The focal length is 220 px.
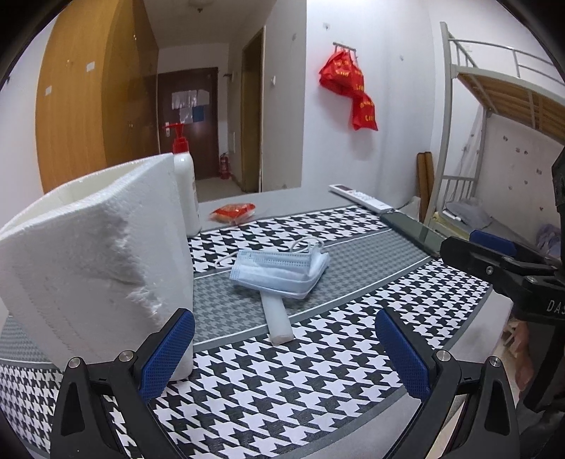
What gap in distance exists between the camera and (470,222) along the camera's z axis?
106.6cm

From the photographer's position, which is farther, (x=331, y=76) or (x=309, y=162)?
(x=309, y=162)

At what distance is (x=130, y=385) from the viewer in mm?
47

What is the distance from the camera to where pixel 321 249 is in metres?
0.340

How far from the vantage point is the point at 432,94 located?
1.472 m

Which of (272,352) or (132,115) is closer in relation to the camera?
(272,352)

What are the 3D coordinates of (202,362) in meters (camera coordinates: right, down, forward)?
(-0.076, 0.109, 0.171)

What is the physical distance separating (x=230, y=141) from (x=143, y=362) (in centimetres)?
364.7

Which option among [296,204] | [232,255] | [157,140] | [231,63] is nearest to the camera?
[232,255]

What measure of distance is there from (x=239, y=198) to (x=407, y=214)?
187.7 centimetres

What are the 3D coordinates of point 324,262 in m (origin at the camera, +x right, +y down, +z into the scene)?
(0.051, 0.022, 0.274)

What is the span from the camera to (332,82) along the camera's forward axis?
3.515 feet

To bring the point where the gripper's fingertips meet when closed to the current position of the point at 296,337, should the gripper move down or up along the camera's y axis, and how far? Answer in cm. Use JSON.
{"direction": "down", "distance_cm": 5.6}

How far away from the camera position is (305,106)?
1.168m

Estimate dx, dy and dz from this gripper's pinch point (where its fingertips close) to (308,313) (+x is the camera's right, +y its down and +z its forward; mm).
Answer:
(27, 39, 99)

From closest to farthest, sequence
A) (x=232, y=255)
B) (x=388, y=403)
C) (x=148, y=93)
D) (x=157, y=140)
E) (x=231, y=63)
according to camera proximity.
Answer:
(x=388, y=403)
(x=232, y=255)
(x=148, y=93)
(x=231, y=63)
(x=157, y=140)

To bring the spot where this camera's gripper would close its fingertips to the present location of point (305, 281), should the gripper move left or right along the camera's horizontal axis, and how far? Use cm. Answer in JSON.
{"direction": "right", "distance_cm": 2.2}

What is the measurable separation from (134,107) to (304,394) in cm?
244.4

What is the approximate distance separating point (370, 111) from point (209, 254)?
5.016ft

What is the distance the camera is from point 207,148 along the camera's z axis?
333.2 cm

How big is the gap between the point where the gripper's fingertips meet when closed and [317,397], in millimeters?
96

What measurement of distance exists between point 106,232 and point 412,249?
41.0 cm

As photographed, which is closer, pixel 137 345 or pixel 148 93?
pixel 137 345

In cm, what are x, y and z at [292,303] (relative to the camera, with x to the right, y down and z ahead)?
(1.0, 6.5, 24.2)

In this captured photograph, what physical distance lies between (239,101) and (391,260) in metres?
2.928

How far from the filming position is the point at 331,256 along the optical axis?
12.73 inches

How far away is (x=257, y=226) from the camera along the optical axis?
0.399 metres
